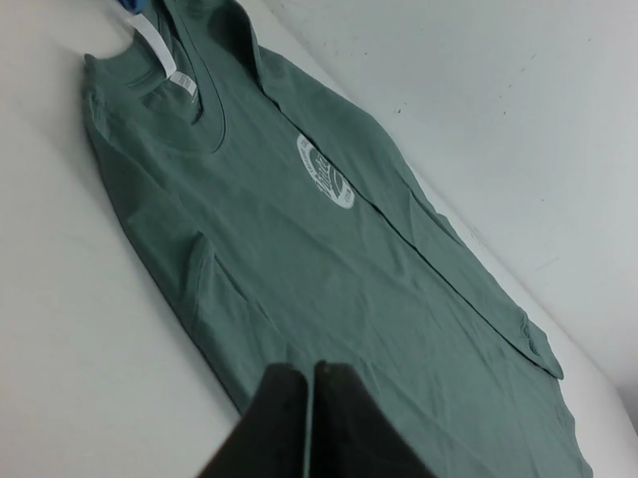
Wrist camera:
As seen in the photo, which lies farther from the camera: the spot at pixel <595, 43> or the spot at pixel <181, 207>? The spot at pixel <595, 43>
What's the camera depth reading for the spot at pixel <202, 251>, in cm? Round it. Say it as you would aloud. Thirty-nine centimetres
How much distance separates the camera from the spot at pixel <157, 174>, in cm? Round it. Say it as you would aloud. Forty-one centimetres
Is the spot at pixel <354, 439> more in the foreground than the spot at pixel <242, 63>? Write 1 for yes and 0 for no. 1
